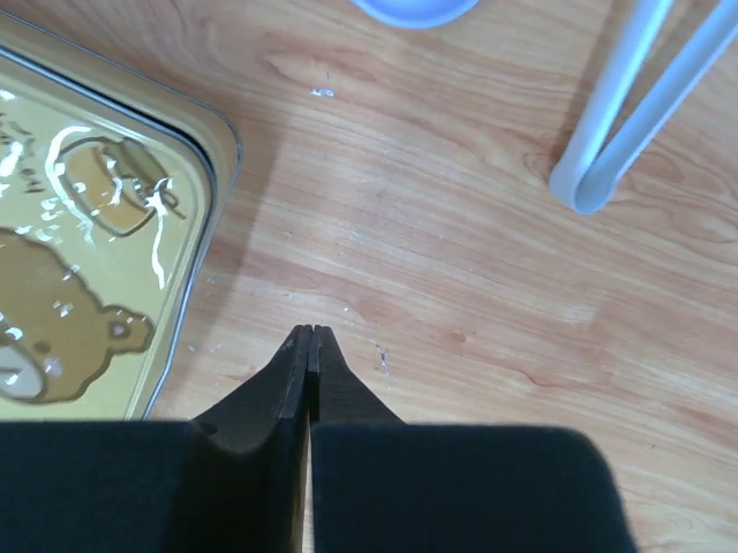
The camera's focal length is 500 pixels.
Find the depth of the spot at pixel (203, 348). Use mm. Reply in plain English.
The camera sees the spot at pixel (203, 348) at a depth of 253 mm.
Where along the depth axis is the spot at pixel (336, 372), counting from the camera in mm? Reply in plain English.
Seen from the camera, the spot at pixel (336, 372) lies at a depth of 105 mm.
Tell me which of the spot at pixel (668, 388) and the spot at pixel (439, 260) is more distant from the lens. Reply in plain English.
Of the spot at pixel (668, 388) and the spot at pixel (439, 260), the camera is farther from the spot at pixel (668, 388).
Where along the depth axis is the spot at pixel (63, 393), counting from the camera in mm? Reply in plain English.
The image puts the spot at pixel (63, 393) at a depth of 182 mm.
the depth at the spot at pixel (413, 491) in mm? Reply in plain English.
In camera coordinates, the spot at pixel (413, 491) has a depth of 31 mm.
